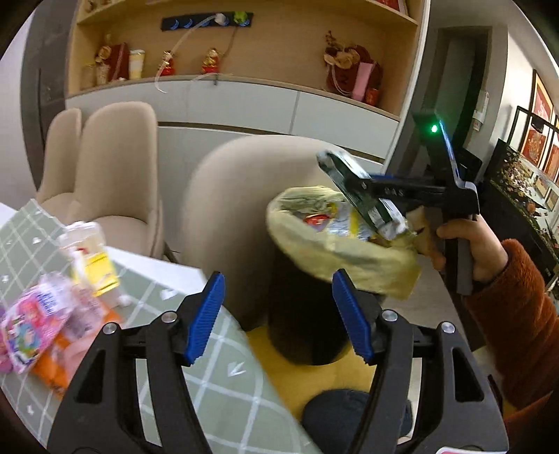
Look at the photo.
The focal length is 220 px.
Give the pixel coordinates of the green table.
(217, 377)

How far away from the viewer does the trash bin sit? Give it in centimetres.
28.8

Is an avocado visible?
No

